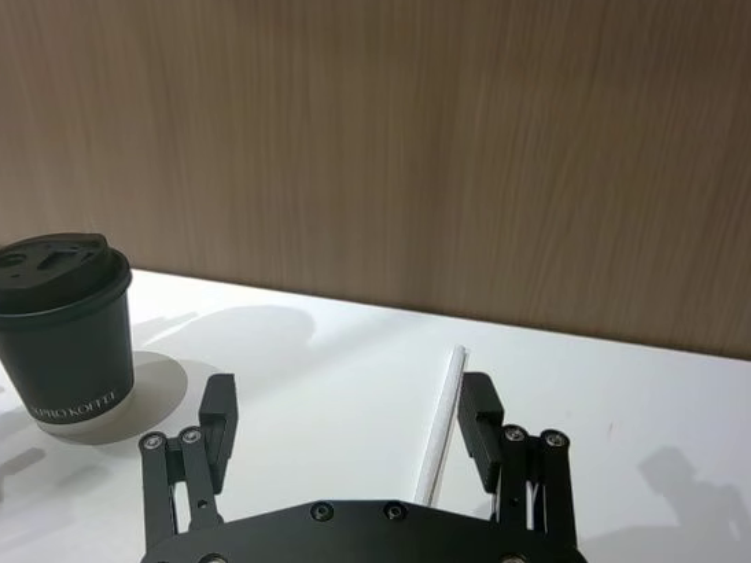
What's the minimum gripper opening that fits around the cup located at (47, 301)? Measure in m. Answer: About 0.077 meters
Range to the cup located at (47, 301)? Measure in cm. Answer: About 27.5 centimeters
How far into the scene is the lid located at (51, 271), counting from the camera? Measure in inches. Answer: About 11.2 inches
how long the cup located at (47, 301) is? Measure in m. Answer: About 0.118 meters
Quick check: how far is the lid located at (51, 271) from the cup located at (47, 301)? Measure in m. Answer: About 0.018 meters
